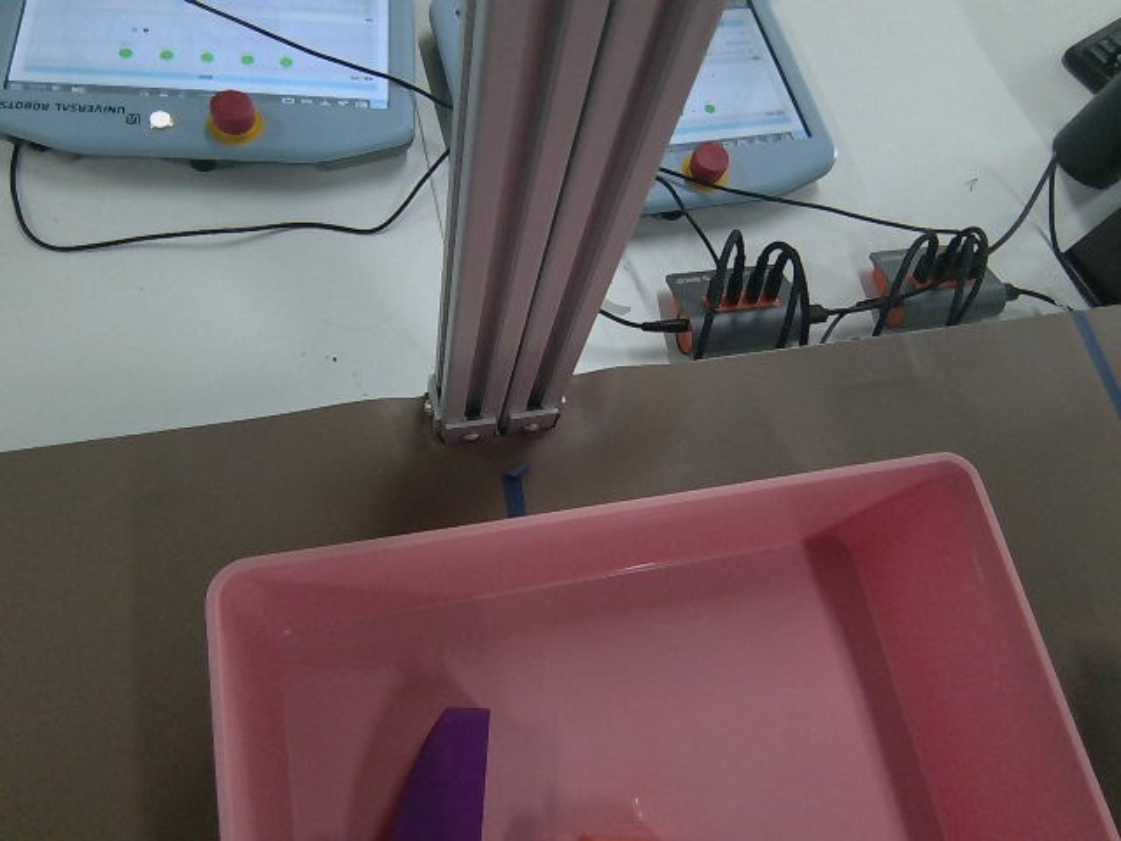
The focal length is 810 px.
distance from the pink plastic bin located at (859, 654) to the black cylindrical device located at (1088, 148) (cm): 58.9
